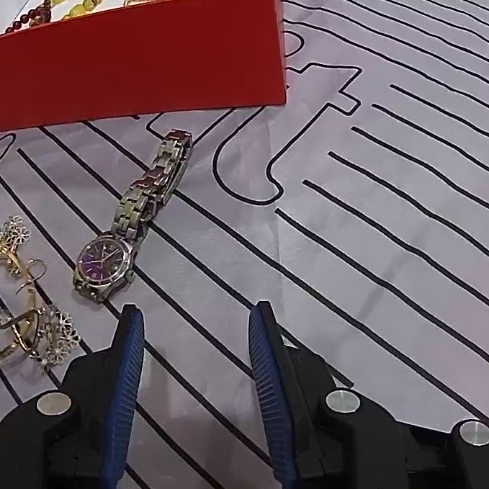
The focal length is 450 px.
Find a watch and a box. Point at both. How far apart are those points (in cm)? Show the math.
Watch: at (106, 263), depth: about 18.0 cm
Box: at (210, 48), depth: about 18.8 cm
Offset in the image plane: about 10.2 cm
Depth offset = 18.8 - 18.0 = 0.8 cm
Total distance = sqrt(offset in the image plane^2 + depth offset^2) = sqrt(10.2^2 + 0.8^2) = 10.2 cm
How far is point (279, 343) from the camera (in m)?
0.100
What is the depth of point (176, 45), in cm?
18.8
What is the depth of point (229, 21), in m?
0.174
